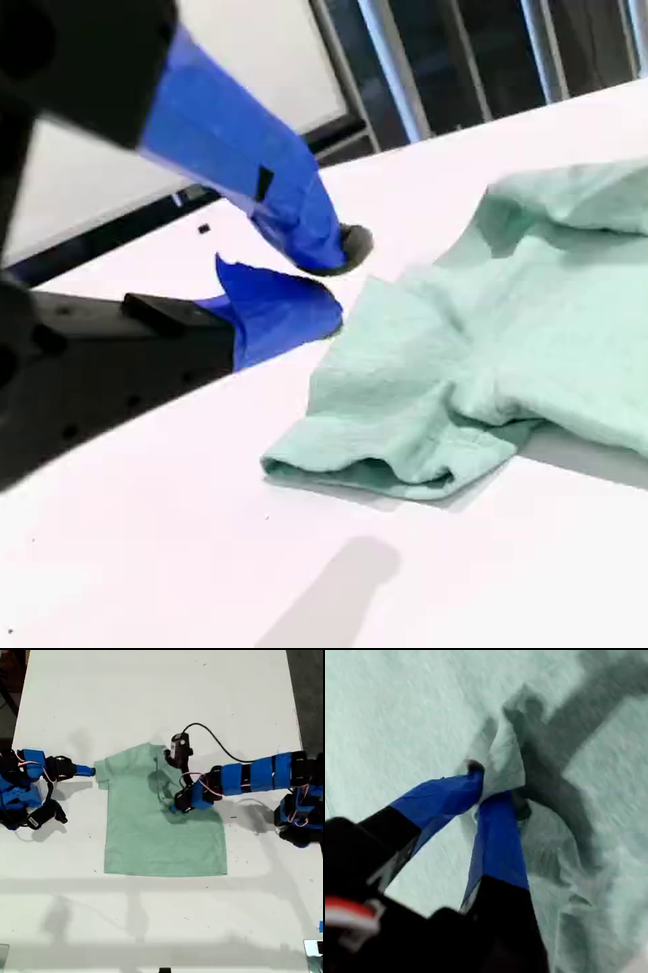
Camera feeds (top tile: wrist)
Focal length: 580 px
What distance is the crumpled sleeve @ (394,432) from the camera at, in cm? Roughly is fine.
The depth is 20cm.

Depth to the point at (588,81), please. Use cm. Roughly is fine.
Roughly 224cm from the viewpoint.

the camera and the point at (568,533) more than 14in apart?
No

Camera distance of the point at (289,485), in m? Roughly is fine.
Its depth is about 0.22m.

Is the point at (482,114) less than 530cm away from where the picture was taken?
Yes

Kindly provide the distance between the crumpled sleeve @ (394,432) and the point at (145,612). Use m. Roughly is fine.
The distance is about 0.10m.

